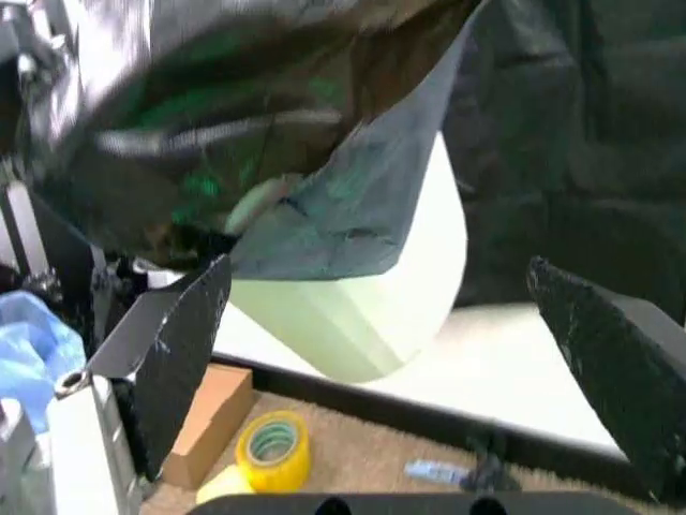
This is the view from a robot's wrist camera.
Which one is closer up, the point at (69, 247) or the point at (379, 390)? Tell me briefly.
The point at (379, 390).
